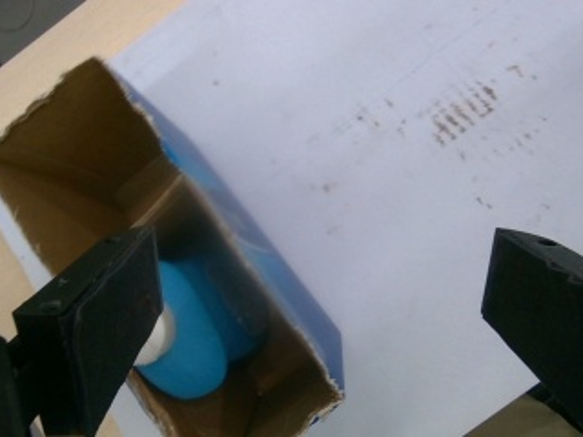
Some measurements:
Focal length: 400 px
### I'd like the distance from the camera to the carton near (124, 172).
0.376m

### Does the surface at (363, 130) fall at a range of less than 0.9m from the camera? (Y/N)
Y

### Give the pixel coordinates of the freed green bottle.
I'd need a view that shows the freed green bottle, and this one doesn't.

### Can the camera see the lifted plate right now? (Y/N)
N

